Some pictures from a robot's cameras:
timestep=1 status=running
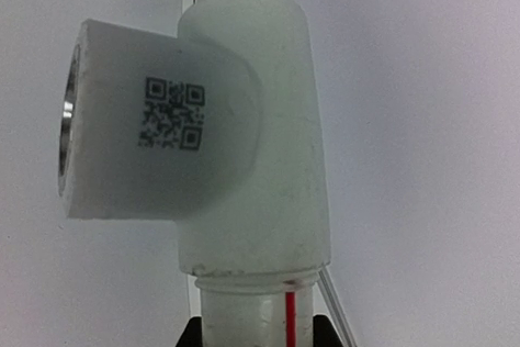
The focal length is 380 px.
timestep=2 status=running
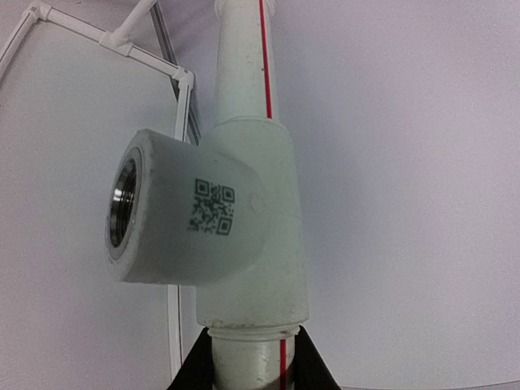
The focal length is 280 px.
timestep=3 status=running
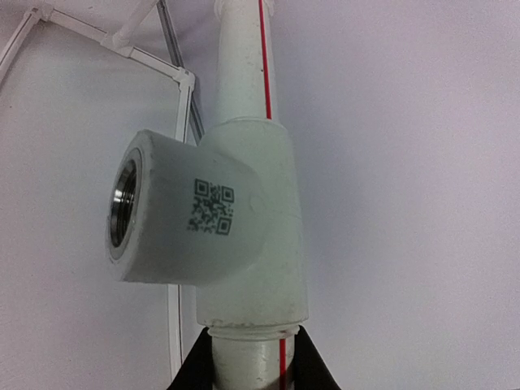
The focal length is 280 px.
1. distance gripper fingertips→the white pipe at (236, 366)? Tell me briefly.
Right now, the white pipe at (236, 366) is 29 millimetres from the gripper tips.
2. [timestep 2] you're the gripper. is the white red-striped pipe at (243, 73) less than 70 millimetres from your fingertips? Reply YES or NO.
NO
